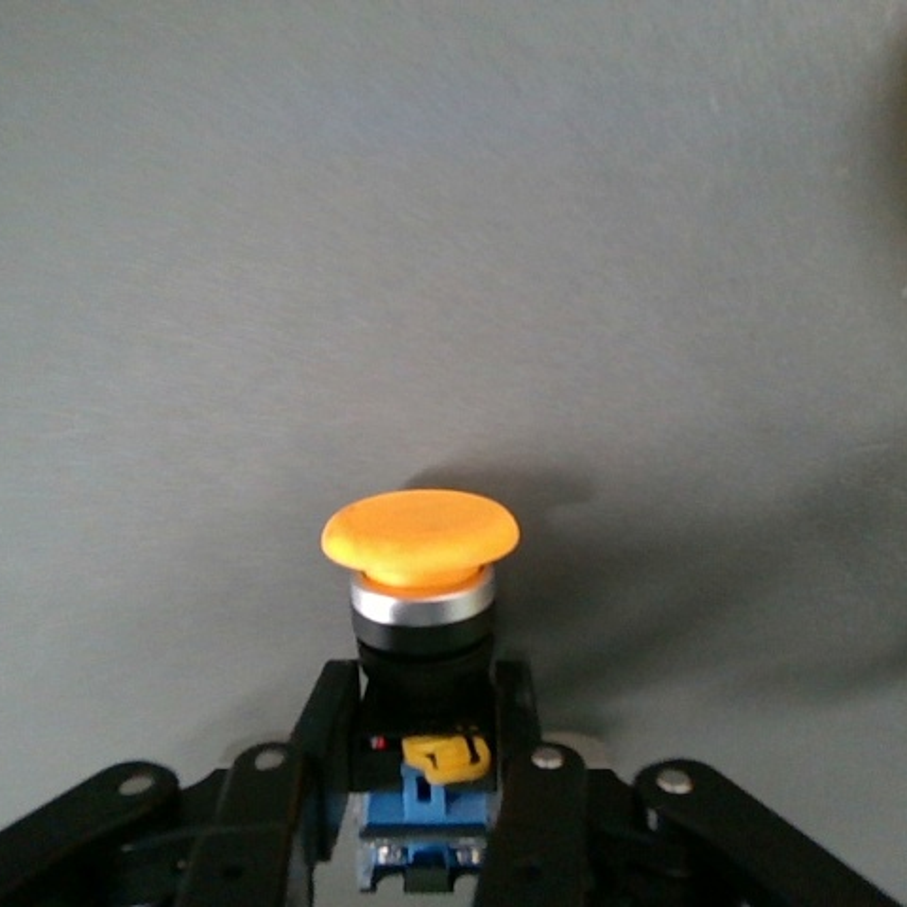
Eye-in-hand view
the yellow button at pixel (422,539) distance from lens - 13.8cm.
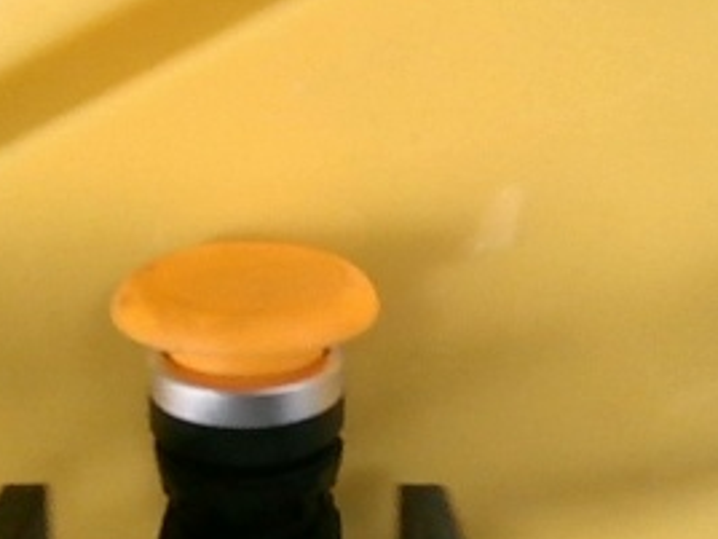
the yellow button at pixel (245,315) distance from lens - 13.7cm.
